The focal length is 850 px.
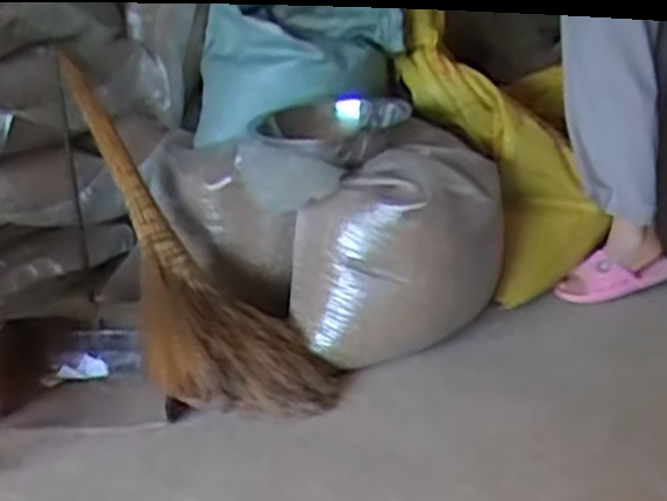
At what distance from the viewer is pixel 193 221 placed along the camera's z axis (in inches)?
59.42

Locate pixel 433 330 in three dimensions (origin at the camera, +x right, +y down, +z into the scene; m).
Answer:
(0.171, 0.137, 1.465)

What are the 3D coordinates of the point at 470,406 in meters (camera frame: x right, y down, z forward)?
(0.210, 0.238, 1.310)

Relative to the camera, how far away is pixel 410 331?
56.63 inches

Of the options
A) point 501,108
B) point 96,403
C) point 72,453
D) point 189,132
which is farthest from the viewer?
point 189,132

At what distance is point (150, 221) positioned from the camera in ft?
4.660

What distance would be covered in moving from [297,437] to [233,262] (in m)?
0.340

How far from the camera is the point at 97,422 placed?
4.442 feet

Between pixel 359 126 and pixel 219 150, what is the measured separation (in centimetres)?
23.9

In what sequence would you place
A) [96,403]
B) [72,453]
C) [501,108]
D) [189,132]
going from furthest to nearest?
1. [189,132]
2. [501,108]
3. [96,403]
4. [72,453]

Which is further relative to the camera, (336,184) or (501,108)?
(501,108)

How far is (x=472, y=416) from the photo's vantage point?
4.262ft

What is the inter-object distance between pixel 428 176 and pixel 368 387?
34.7cm

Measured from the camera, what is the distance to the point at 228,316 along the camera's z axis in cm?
137.2

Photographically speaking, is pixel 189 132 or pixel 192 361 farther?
pixel 189 132

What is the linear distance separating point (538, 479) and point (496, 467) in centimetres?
6.5

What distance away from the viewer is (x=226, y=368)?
1.300 metres

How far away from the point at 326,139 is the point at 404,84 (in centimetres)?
29.1

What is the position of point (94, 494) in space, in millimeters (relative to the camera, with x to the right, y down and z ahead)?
(-334, 342, 1177)

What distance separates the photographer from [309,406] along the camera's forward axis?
132.1cm

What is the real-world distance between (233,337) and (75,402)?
0.987 feet

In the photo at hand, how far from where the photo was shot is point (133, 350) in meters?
1.430

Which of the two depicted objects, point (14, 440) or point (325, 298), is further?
point (325, 298)
